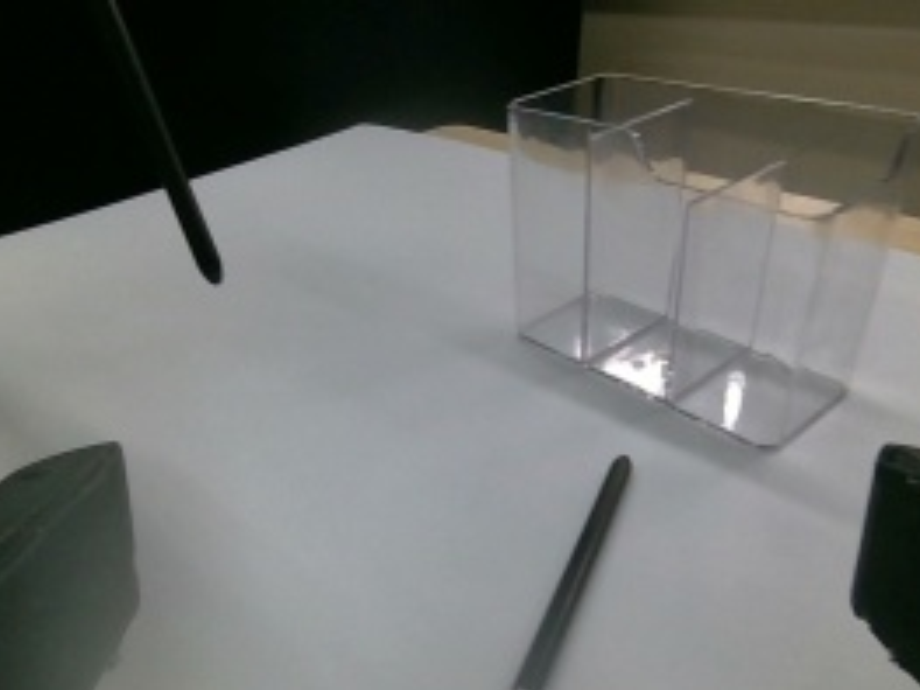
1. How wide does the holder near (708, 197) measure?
13.1 cm
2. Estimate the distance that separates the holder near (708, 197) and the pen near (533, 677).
15.3 cm
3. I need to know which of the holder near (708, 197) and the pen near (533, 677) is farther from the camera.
the holder
